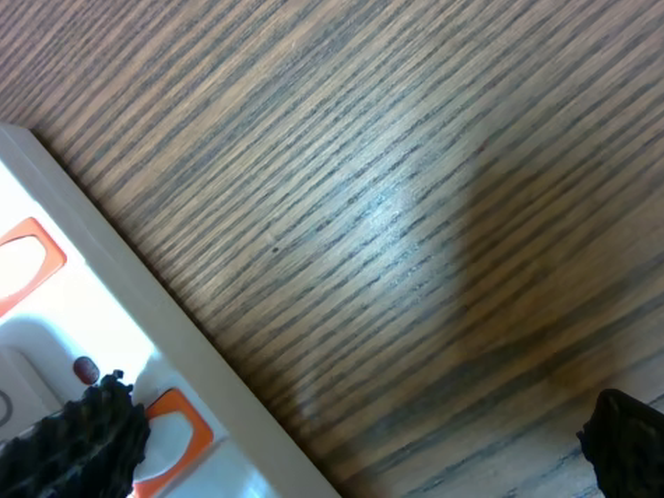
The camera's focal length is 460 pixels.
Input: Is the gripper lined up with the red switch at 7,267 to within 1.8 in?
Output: No.
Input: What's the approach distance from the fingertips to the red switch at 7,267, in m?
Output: 0.023 m.
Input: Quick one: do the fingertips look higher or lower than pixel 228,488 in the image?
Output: Higher.
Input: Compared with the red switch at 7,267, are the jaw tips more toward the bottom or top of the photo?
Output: Bottom.
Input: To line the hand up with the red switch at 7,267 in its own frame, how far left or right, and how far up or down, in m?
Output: 0.088 m to the left / 0.021 m up.
